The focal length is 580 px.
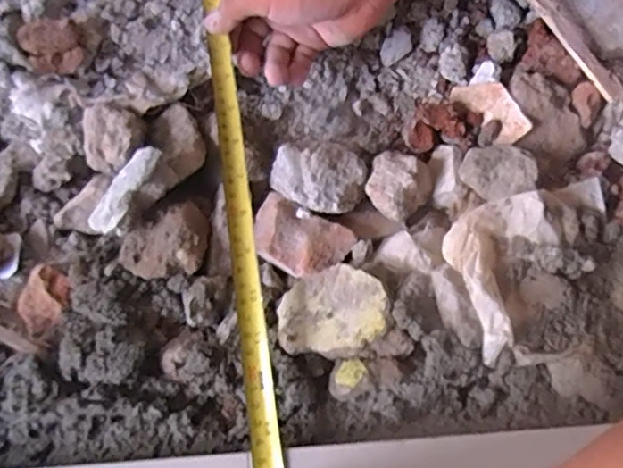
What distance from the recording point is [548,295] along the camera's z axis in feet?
1.221

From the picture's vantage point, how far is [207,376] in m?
0.376

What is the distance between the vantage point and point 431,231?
39.3cm

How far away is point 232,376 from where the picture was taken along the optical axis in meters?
0.383

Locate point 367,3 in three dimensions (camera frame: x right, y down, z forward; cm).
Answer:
(3.8, -15.5, 37.2)

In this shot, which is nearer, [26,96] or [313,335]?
[313,335]

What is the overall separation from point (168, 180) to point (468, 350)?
0.739ft

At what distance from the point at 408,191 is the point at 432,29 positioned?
14.7cm

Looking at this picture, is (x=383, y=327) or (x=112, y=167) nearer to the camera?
(x=383, y=327)

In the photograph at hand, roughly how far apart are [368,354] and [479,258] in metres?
0.094

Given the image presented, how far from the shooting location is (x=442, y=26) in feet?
1.493

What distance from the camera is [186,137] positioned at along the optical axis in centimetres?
41.7

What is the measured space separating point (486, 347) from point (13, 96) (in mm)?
374

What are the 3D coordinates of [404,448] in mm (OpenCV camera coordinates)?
(54, 121, 342)

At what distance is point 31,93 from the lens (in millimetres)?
416

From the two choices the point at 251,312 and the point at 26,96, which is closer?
the point at 251,312

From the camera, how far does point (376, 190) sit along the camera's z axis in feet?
1.333

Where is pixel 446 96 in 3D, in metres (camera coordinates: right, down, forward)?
(0.108, -0.110, 0.449)

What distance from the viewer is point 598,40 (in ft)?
1.427

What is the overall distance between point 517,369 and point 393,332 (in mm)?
79

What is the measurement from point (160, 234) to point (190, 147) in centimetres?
6.6
